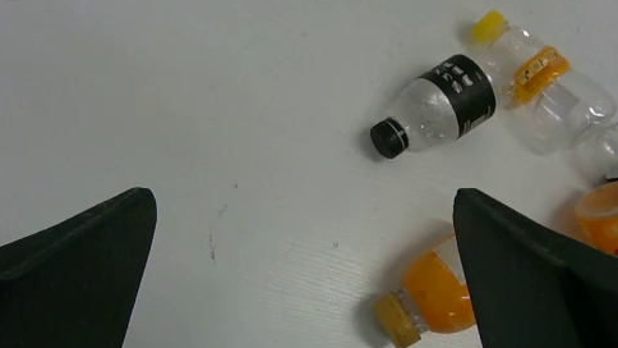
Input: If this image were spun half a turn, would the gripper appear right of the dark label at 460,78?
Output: Yes.
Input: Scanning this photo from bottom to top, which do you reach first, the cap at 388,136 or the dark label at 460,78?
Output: The cap.
